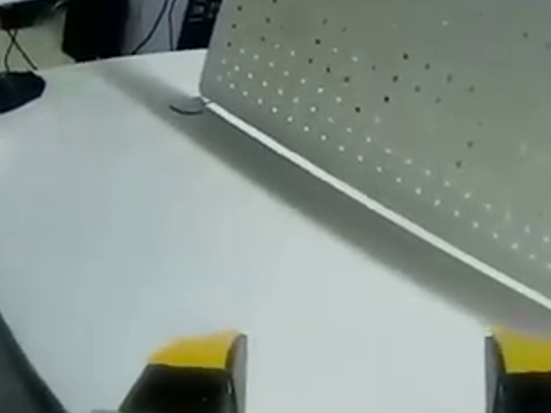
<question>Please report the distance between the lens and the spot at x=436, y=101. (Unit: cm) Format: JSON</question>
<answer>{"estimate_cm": 34.7}</answer>
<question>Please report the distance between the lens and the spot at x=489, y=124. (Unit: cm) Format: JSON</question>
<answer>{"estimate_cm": 32.3}</answer>
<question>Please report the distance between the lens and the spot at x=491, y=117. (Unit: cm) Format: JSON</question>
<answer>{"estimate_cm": 31.9}</answer>
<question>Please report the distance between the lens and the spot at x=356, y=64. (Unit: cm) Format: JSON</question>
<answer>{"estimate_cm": 38.2}</answer>
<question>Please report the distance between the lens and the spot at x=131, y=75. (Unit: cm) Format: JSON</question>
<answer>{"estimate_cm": 55.6}</answer>
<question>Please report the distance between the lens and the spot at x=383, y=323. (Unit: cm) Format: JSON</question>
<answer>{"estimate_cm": 29.8}</answer>
